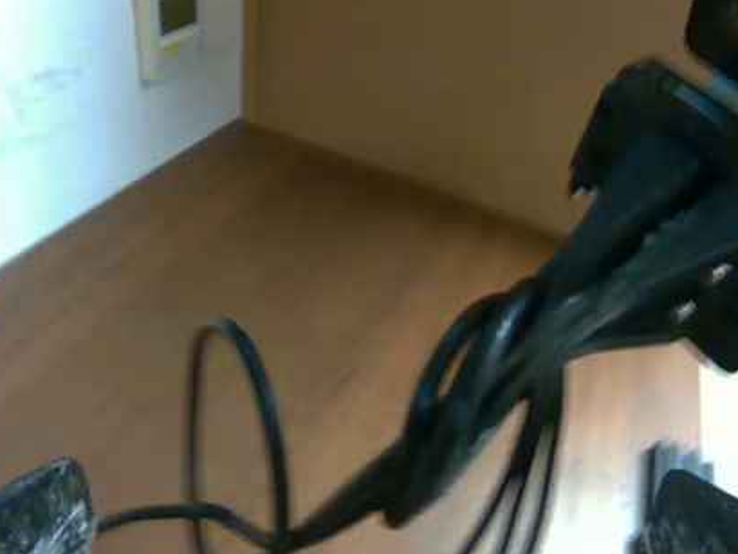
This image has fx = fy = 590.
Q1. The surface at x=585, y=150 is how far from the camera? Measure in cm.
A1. About 22.9 cm from the camera.

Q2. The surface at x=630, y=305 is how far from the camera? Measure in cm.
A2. About 16.7 cm from the camera.

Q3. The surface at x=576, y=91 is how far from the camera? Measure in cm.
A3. About 78.8 cm from the camera.

